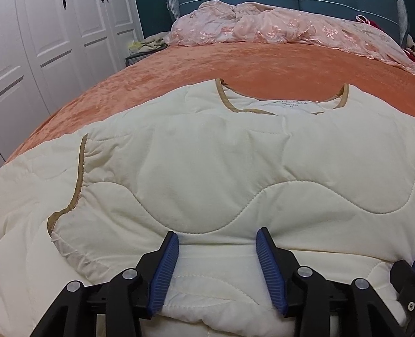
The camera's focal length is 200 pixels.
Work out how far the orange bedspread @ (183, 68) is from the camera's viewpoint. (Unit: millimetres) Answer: 502 mm
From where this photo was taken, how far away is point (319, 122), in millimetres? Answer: 133 mm
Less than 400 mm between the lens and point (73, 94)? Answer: No
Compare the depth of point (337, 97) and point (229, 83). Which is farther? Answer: Point (229, 83)
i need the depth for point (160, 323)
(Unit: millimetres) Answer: 64 mm
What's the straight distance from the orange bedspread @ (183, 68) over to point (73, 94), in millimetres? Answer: 1012 mm
